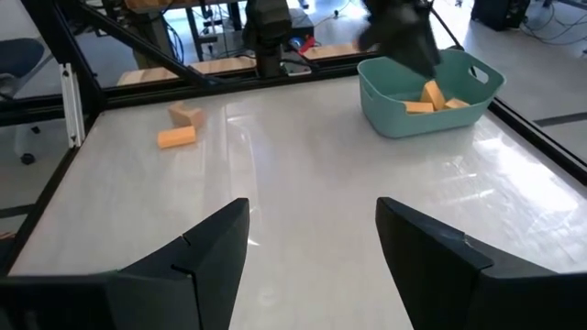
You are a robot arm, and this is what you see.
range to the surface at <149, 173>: 45.1 centimeters
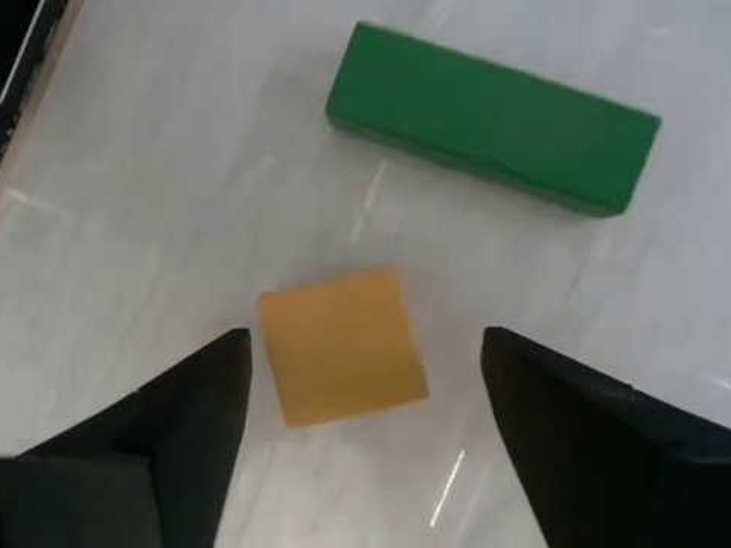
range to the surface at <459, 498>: 12.6 centimeters
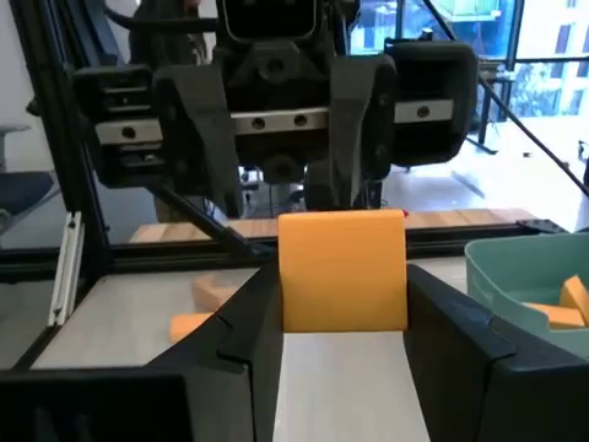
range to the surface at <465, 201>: 290.8 centimeters
